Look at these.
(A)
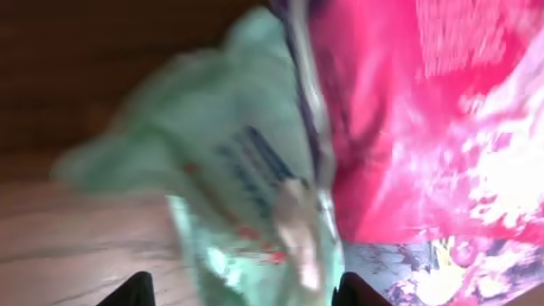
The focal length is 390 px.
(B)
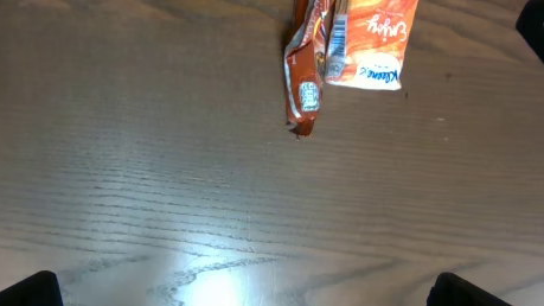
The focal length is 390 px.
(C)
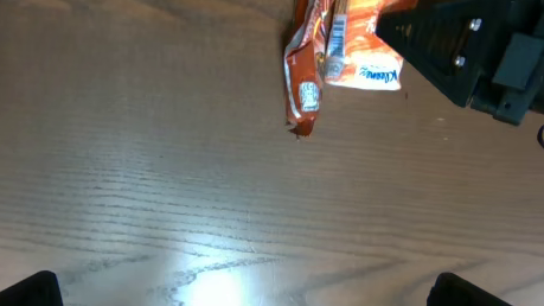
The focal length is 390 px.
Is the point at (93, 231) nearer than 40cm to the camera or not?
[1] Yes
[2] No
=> 1
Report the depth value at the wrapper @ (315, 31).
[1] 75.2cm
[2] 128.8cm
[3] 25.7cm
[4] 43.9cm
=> 3
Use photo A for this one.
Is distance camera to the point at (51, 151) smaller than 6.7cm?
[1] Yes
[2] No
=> 2
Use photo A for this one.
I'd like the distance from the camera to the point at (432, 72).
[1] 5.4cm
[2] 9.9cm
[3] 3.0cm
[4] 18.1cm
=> 2
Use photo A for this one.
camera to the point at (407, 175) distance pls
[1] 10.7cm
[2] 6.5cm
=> 1
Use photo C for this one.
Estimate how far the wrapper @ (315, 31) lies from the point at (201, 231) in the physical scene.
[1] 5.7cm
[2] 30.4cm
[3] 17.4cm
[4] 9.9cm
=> 3
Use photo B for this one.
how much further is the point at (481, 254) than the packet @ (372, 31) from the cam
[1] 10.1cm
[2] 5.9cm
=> 1
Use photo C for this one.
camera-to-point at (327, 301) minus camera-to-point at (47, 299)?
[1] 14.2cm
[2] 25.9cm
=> 2
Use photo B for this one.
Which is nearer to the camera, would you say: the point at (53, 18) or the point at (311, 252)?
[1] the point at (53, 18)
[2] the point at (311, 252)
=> 1
